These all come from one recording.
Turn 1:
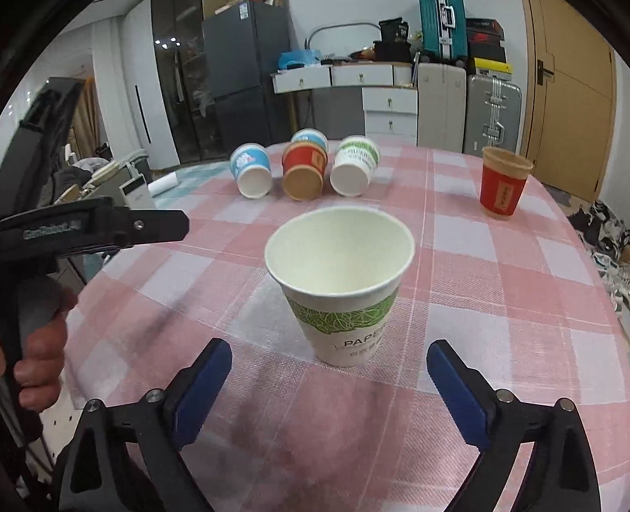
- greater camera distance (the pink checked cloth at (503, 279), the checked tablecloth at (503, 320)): the pink checked cloth
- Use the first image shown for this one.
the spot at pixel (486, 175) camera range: 26.2 cm
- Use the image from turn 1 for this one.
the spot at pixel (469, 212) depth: 29.0 cm
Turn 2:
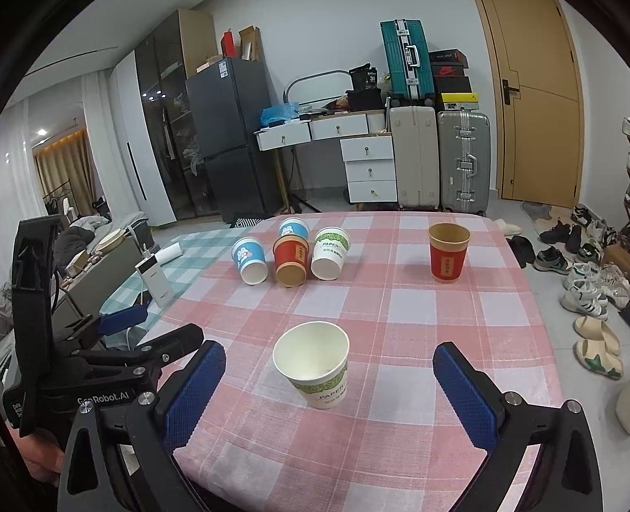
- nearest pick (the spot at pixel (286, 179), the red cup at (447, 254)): the red cup at (447, 254)
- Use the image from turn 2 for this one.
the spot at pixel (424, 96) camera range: 130.5 cm
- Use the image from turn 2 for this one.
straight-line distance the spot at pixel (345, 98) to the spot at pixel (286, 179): 96.3 cm
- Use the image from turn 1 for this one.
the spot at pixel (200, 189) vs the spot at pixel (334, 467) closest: the spot at pixel (334, 467)
